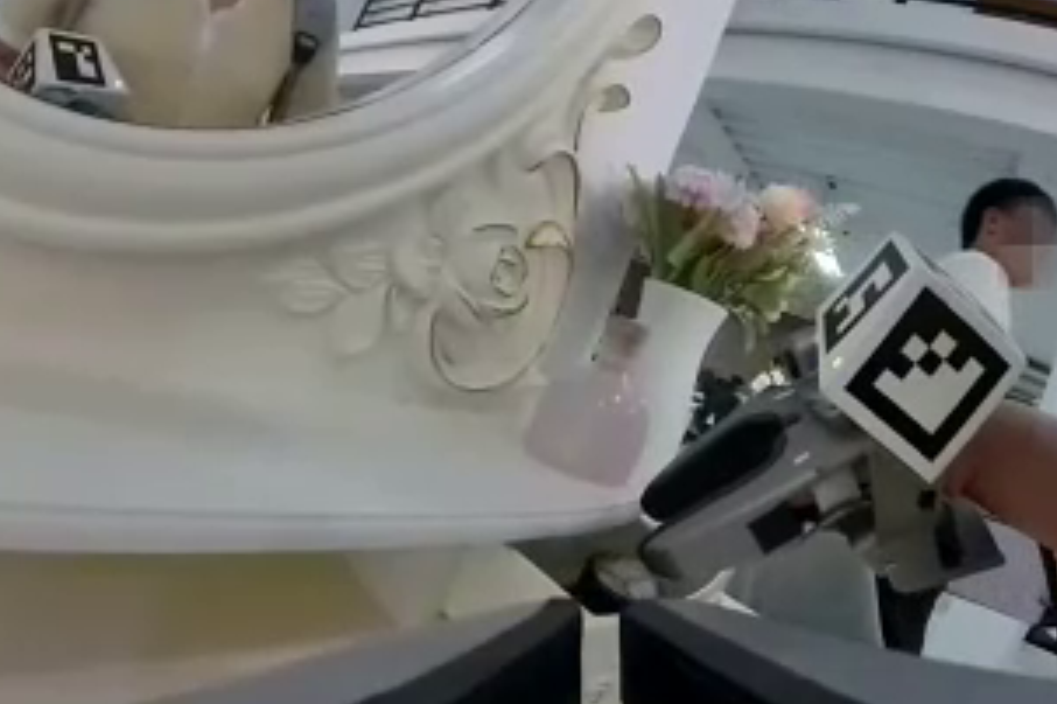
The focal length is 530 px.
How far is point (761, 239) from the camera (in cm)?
41.9
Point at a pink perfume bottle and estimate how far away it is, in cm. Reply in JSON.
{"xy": [589, 429], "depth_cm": 32.9}
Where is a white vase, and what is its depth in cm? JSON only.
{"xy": [680, 323], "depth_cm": 43.7}
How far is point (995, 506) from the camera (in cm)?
20.7
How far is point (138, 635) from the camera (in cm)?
16.2
